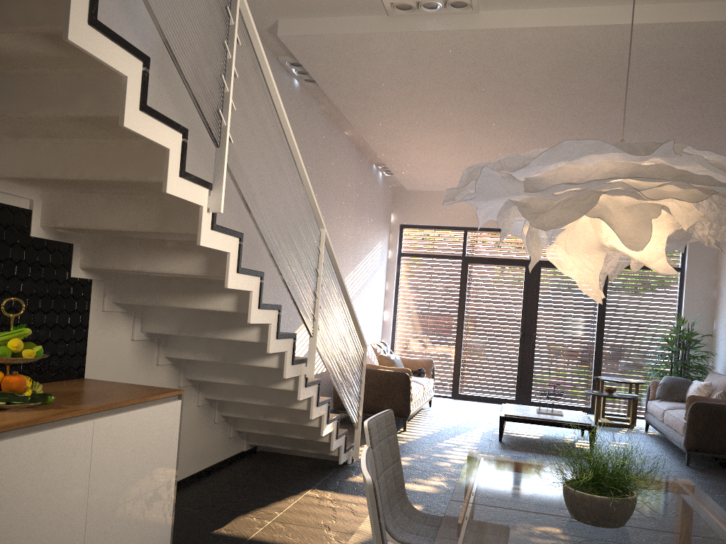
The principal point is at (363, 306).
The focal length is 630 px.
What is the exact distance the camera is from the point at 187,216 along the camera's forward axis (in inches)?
110

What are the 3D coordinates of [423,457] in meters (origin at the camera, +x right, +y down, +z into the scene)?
(0.58, 1.45, 6.05)

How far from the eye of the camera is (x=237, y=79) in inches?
111

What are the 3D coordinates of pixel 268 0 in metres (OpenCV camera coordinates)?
(-0.68, -2.21, 4.53)

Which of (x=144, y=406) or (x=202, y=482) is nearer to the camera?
(x=144, y=406)

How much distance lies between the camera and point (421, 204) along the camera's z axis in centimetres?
1070

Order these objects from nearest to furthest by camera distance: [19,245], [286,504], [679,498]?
[679,498], [19,245], [286,504]

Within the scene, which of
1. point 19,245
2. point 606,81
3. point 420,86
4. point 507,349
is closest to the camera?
point 19,245

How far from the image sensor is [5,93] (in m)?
2.33

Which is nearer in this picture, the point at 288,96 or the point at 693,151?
the point at 693,151

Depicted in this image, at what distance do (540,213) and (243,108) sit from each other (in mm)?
1620

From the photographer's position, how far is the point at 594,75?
5.11m

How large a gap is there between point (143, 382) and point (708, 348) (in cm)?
872

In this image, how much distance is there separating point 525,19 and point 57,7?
3376 mm

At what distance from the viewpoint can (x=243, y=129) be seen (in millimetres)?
2917

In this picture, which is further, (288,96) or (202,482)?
(288,96)

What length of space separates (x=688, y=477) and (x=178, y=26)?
6002mm

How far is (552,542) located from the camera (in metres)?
1.88

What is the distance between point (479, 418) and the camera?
343 inches

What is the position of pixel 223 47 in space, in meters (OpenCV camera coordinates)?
(-0.59, -1.11, 2.68)

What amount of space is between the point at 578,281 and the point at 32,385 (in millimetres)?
2141

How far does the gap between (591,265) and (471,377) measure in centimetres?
876

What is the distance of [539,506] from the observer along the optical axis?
2.23 meters
